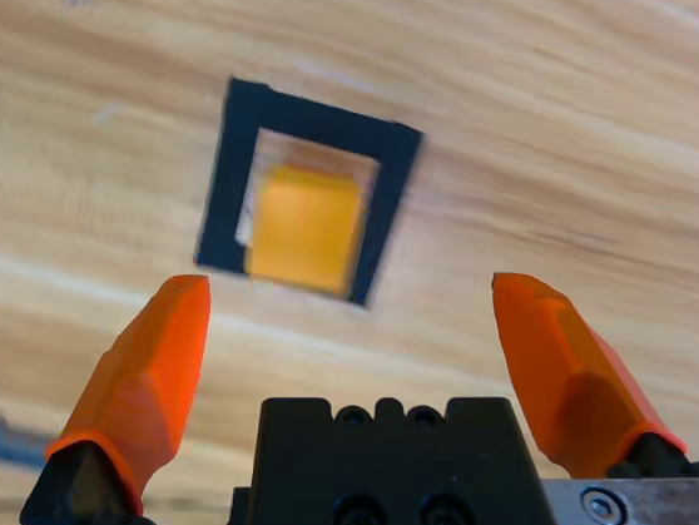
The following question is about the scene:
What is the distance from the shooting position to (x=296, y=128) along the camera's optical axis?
0.821ft

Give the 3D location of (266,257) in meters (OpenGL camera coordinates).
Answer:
(-0.033, 0.002, -0.195)

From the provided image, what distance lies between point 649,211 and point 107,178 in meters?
0.292

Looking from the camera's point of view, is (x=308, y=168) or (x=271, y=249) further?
(x=308, y=168)

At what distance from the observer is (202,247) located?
0.885 ft

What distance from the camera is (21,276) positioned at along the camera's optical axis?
0.272m

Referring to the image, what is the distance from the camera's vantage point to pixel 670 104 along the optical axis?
0.251 m

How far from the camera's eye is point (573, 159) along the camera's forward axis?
259mm

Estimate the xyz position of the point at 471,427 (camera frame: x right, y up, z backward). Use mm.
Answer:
(19, -26, -78)

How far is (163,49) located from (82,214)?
0.099 m

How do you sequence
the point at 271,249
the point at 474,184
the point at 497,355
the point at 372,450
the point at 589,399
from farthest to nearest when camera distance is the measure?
the point at 497,355, the point at 474,184, the point at 271,249, the point at 589,399, the point at 372,450

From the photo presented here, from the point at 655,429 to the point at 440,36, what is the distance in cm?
20.3

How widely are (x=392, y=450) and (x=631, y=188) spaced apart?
0.249m

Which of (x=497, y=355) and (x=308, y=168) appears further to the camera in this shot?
(x=497, y=355)

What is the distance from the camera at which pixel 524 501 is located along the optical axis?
6.7 cm

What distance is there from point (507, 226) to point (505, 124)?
0.054 metres

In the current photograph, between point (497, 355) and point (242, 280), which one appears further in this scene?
point (497, 355)

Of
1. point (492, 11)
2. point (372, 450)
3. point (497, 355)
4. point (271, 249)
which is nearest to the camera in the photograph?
point (372, 450)

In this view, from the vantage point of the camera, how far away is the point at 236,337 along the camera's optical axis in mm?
289

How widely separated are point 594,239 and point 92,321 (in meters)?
0.291

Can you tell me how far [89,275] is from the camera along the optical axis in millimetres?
273

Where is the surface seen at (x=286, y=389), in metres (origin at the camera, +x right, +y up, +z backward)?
(-0.039, -0.078, -0.301)

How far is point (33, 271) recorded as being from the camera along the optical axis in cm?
27.2
